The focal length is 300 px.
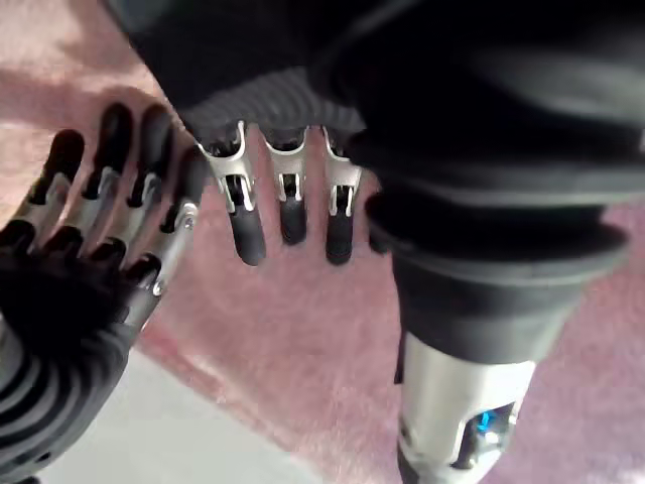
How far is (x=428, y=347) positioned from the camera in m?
0.089

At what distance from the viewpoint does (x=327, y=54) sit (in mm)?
74

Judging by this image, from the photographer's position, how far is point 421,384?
10.2 cm

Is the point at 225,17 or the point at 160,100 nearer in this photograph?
the point at 225,17

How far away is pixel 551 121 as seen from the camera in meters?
0.061

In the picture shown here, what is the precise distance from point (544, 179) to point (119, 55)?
7.80 inches

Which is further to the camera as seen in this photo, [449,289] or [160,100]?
[160,100]

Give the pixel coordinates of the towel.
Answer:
(302, 343)

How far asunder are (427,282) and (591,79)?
0.160 ft

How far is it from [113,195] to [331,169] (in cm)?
12.6

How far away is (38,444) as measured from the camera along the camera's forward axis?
120 millimetres

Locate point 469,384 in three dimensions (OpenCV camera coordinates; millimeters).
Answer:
(40, 38, 89)

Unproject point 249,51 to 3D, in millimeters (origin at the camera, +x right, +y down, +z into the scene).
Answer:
(-21, -52, 80)

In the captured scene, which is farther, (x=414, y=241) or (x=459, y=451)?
(x=459, y=451)

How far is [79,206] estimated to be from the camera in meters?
0.168

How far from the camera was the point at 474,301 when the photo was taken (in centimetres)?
6.7

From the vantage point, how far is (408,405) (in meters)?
0.114
